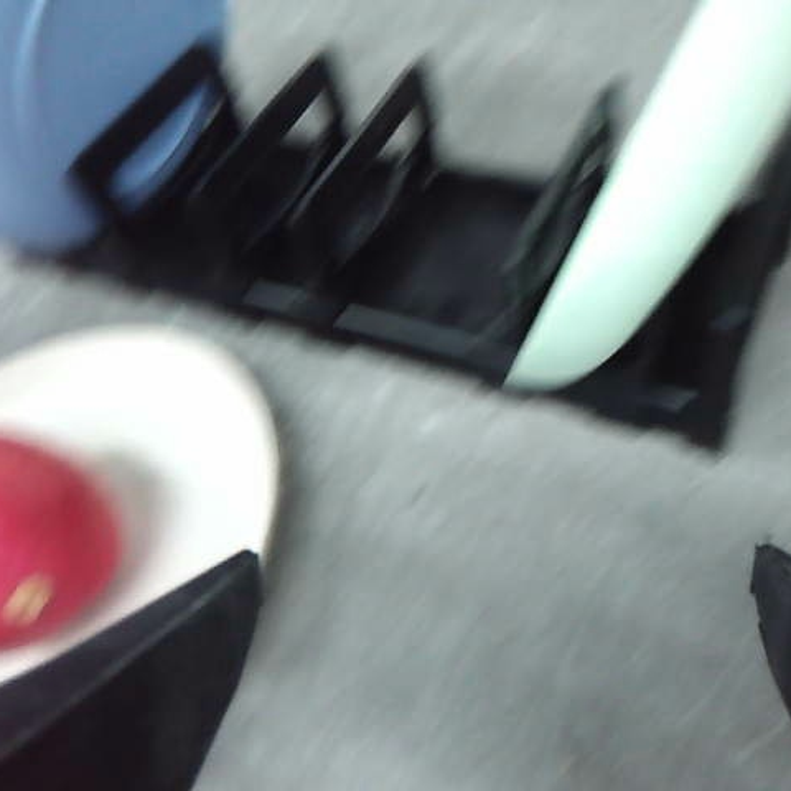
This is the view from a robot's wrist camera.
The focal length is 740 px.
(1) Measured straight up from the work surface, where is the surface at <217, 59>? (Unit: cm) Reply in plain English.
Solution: Its height is 6.4 centimeters.
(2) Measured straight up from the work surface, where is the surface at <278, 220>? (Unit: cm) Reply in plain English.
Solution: It's 2.5 centimeters up.
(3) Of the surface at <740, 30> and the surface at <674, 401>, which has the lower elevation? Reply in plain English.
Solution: The surface at <674, 401> is lower.
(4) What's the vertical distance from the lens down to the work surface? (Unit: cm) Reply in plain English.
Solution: It's 25.7 centimeters up.
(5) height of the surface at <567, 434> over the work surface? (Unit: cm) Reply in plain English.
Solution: Its height is 0.0 centimeters.
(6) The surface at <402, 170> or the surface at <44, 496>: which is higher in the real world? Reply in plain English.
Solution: The surface at <44, 496> is higher.
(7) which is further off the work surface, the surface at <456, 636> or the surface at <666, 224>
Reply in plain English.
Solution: It's the surface at <666, 224>.
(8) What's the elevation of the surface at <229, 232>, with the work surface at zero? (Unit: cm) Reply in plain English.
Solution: Its height is 5.0 centimeters.
